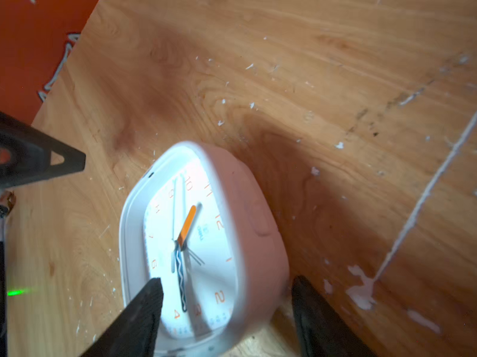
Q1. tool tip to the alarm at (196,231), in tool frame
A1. 0.021 m left, 0.003 m up and 0.033 m forward

